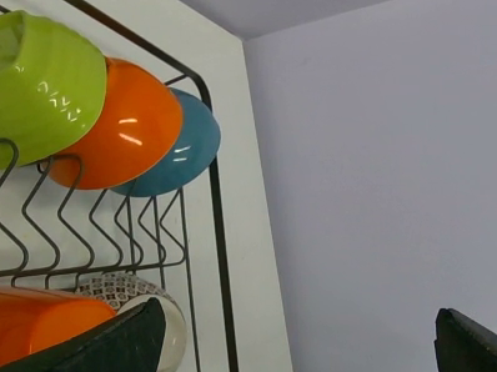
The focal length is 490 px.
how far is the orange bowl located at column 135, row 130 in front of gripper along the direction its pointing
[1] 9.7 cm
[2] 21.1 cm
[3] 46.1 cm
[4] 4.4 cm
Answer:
[2]
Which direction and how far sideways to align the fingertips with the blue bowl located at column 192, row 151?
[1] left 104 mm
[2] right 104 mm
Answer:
[1]
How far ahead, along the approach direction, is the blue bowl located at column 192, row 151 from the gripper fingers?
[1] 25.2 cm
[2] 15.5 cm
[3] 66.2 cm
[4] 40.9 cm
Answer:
[1]
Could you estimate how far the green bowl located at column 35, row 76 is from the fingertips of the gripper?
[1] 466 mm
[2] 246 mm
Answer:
[2]
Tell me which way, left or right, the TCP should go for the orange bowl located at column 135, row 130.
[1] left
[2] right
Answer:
[1]
